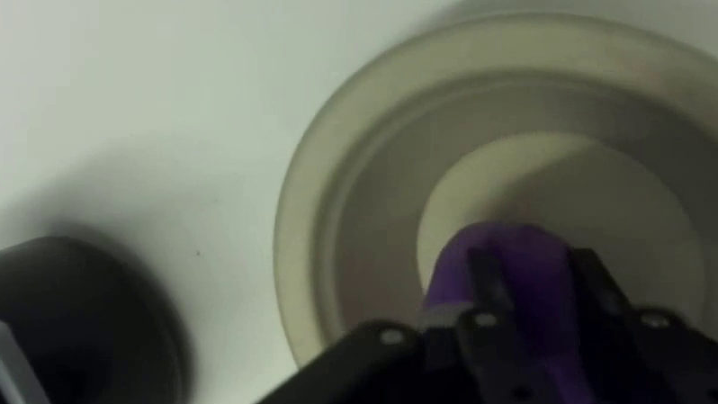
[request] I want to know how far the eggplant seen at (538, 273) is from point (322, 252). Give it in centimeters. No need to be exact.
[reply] roughly 6 cm
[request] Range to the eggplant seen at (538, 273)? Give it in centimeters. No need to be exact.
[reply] Maybe 16 cm.
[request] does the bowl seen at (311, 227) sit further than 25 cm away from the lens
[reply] no
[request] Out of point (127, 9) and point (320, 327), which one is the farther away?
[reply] Point (127, 9), I'd say.
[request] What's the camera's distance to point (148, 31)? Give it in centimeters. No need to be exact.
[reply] 25 cm or so.
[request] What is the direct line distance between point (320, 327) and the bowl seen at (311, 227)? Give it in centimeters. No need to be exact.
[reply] Close to 3 cm.
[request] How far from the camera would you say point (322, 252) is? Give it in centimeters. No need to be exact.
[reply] It's roughly 19 cm from the lens.
